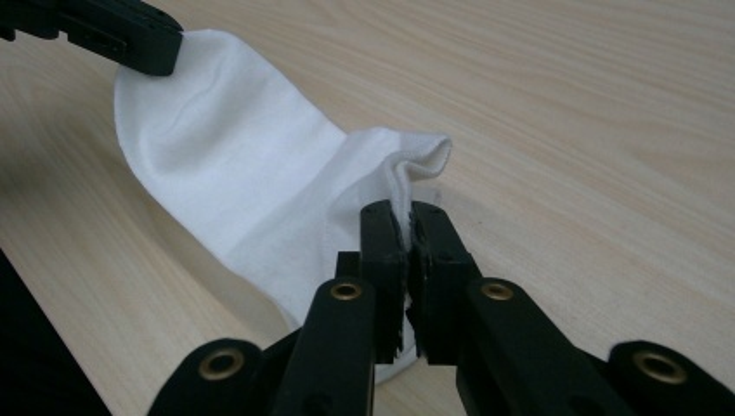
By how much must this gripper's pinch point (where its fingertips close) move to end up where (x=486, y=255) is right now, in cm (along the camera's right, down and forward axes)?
(4.5, 1.5, 5.6)

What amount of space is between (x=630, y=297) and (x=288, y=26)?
25.9cm

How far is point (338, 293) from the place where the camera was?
68 millimetres

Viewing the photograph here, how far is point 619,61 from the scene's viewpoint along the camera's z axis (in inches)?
8.56

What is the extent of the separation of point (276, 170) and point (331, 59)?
0.104 metres

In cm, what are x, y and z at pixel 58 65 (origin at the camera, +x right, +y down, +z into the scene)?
(-22.8, -10.6, 27.7)

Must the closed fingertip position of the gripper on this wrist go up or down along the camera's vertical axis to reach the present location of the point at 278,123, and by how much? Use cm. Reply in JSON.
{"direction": "up", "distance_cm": 4.9}

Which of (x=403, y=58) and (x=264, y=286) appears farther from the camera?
(x=403, y=58)

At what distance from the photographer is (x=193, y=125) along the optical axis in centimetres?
17.6

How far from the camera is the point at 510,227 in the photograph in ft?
0.571

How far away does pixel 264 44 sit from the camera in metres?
0.261

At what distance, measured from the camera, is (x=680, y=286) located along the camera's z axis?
0.503 ft

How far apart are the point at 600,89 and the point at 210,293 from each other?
232mm

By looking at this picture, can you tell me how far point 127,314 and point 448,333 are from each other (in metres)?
0.163

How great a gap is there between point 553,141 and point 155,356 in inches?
8.50

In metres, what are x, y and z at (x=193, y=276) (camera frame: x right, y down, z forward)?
(-0.083, 0.033, 0.179)

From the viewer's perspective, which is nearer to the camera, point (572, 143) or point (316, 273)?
point (316, 273)

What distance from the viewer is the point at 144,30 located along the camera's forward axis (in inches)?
6.21

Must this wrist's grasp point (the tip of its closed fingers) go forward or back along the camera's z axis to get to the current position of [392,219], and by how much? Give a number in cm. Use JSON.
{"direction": "back", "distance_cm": 2.2}

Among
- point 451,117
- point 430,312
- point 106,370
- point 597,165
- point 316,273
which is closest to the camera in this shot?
point 430,312

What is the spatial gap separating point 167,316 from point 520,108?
20.8cm

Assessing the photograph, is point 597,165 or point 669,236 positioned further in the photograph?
point 597,165

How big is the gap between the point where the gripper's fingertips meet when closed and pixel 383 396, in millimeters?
74

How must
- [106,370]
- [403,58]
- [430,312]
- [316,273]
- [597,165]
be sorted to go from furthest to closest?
[403,58]
[597,165]
[106,370]
[316,273]
[430,312]

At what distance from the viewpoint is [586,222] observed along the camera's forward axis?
0.171 m

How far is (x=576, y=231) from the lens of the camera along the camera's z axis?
0.557 ft

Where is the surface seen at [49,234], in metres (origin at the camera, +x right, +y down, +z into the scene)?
(-0.170, 0.015, 0.201)
